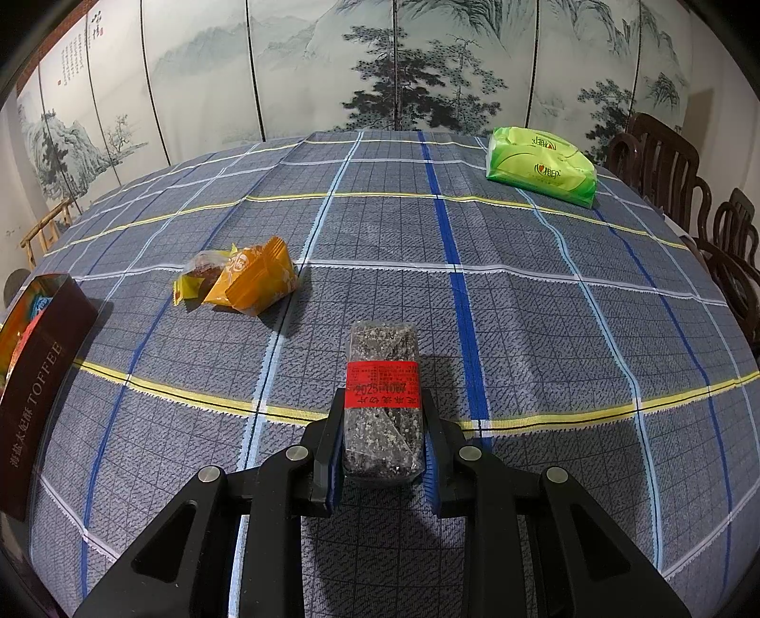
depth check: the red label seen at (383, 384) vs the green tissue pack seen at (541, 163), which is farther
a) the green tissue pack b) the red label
a) the green tissue pack
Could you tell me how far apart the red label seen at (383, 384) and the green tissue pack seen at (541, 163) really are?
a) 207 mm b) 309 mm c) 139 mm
b) 309 mm
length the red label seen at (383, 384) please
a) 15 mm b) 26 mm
b) 26 mm
